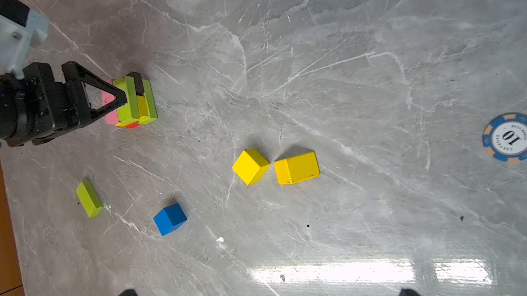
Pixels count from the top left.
How wide is the yellow cube at pixel (251, 165), for grasping purposes? Report lengths in cm. Leave out the unit.
=> 3.6
Estimate the real-world distance between the blue poker chip at pixel (512, 134) and the yellow cube at pixel (251, 165). Report lengths in cm. Leave out the unit.
=> 25.4
How far away does the yellow cube at pixel (251, 165) sit from the point where this was shot? Report lengths in cm. Leave out the unit.
=> 31.5
